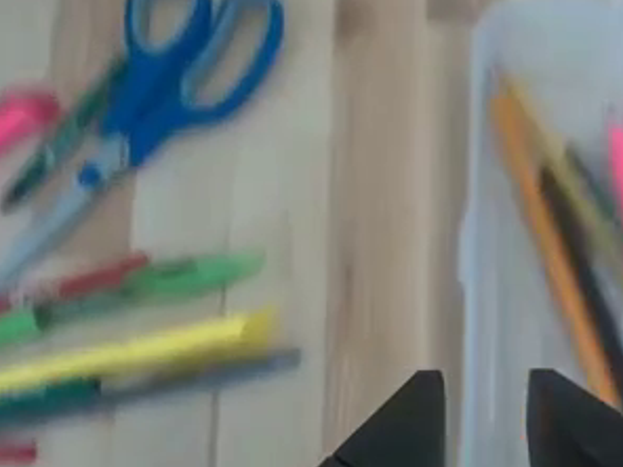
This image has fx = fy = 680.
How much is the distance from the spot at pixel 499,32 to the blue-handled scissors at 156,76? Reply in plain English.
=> Approximately 15.7 cm.
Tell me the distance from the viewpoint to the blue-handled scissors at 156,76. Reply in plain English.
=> Looks like 32.6 cm.
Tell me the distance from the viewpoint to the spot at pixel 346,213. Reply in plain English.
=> It's about 30.5 cm away.
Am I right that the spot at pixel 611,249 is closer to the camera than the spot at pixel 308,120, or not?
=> Yes
